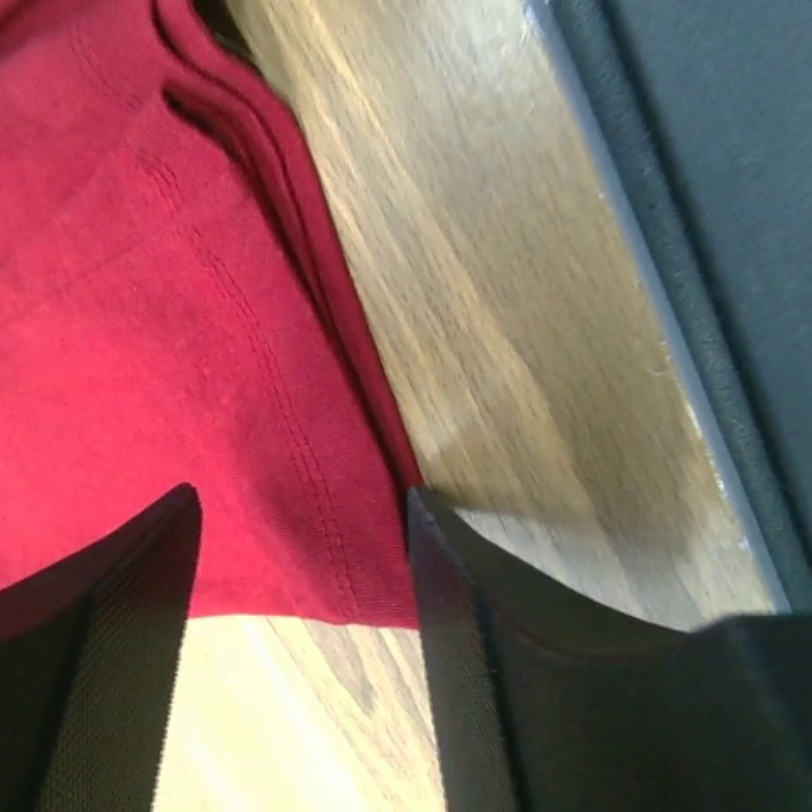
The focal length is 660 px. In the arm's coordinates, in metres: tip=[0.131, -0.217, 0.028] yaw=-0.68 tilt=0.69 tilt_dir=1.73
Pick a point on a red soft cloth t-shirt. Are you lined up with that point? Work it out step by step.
Red soft cloth t-shirt: at (70, 296)
Going straight down, the gripper lands at: (329, 472)
Offset right in the image: about -0.080 m
Offset up in the image: about 0.033 m
Image right, in the arm's axes = (cos(yaw), sin(yaw)) = (cos(-0.68), sin(-0.68)) = (0.778, -0.629)
Image up, in the arm's axes = (-sin(yaw), cos(yaw)) = (0.629, 0.778)
Move = offset right * image right + offset up * image up = -0.080 * (0.778, -0.629) + 0.033 * (0.629, 0.778) = (-0.041, 0.076) m
New position = tip + move = (0.131, -0.217) + (-0.041, 0.076) = (0.090, -0.141) m
Length of the move = sqrt((-0.041)^2 + 0.076^2) = 0.086 m
Lined up (within 0.02 m)? 0.086 >= 0.02, so no
